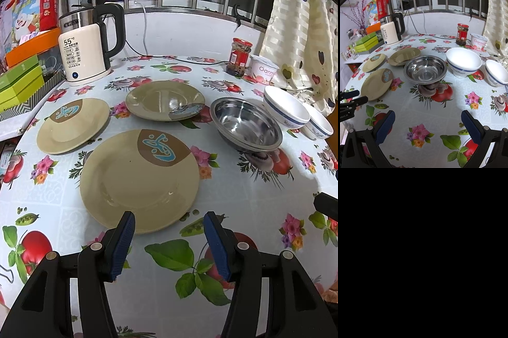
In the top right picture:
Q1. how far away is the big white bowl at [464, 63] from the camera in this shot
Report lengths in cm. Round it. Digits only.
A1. 24

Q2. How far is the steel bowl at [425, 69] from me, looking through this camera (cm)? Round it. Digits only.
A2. 28

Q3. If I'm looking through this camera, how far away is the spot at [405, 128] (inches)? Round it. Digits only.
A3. 6

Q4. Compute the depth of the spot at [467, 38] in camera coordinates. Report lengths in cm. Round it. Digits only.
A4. 54

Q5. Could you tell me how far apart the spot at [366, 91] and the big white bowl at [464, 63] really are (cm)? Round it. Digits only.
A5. 37

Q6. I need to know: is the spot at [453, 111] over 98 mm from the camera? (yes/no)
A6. yes

